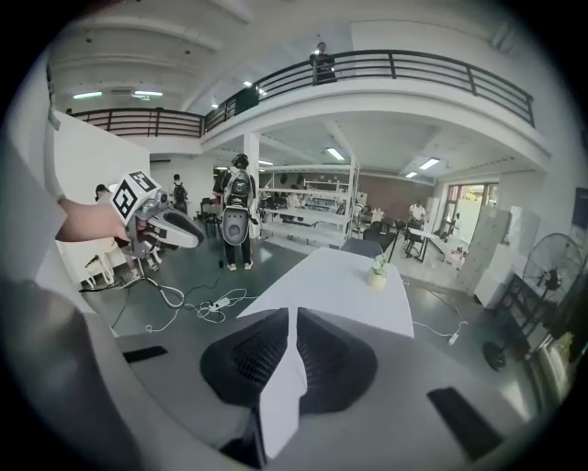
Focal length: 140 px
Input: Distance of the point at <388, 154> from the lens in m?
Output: 3.49 m.
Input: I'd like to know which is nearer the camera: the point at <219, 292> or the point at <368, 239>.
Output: The point at <219, 292>.
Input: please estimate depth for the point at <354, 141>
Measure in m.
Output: 3.17 m.
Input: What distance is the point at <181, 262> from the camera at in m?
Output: 2.12 m.
